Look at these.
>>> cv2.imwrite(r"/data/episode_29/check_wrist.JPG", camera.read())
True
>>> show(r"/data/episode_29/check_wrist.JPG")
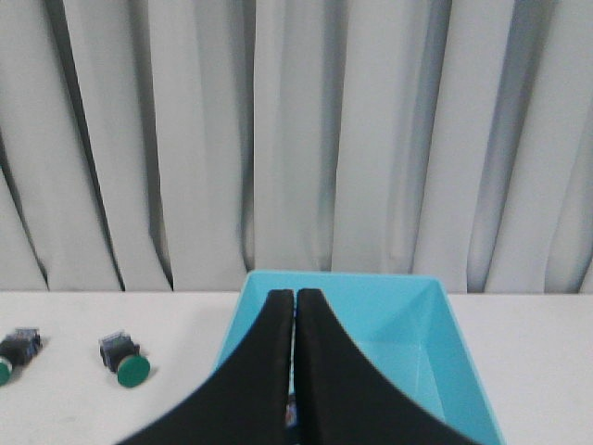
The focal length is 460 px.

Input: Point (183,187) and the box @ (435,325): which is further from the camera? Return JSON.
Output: {"answer": "point (183,187)"}
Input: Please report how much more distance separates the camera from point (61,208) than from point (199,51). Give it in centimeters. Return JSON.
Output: {"answer_cm": 10.8}
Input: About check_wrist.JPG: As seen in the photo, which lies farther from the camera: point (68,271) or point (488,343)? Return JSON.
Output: {"answer": "point (68,271)"}
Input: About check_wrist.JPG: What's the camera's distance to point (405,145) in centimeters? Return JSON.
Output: {"answer_cm": 60.7}
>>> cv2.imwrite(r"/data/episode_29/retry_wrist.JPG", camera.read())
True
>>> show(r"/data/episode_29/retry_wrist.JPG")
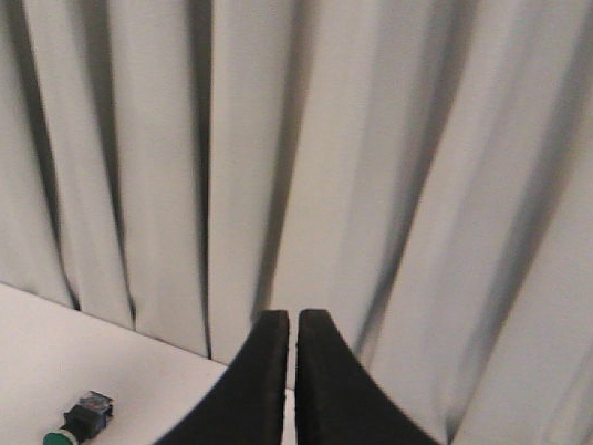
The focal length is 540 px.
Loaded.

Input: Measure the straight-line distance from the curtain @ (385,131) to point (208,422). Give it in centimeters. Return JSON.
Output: {"answer_cm": 44.0}
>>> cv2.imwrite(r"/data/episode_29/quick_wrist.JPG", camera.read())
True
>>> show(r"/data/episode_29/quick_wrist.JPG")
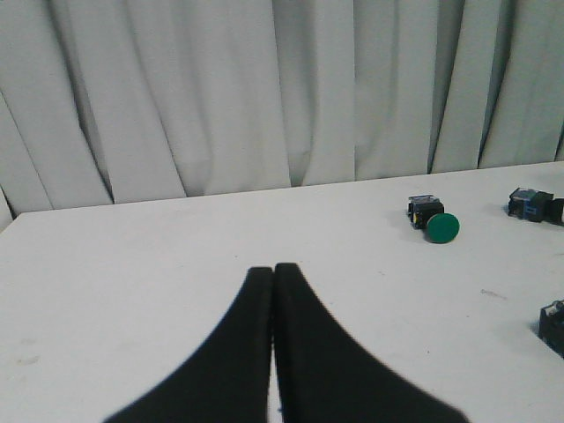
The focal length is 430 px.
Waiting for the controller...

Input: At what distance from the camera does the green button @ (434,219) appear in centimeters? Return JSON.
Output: {"answer_cm": 51.4}
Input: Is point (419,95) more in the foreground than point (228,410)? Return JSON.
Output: {"answer": false}
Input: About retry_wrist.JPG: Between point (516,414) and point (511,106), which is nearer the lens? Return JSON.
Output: {"answer": "point (511,106)"}
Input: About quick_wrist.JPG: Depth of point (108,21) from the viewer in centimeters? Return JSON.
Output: {"answer_cm": 55.7}
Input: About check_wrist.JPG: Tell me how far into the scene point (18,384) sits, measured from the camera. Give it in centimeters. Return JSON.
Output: {"answer_cm": 54.4}
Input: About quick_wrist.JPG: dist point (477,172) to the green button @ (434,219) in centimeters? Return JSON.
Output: {"answer_cm": 25.9}
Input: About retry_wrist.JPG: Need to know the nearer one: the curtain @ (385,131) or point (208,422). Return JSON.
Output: {"answer": "point (208,422)"}
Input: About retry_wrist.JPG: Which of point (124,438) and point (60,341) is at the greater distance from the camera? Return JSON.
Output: {"answer": "point (60,341)"}
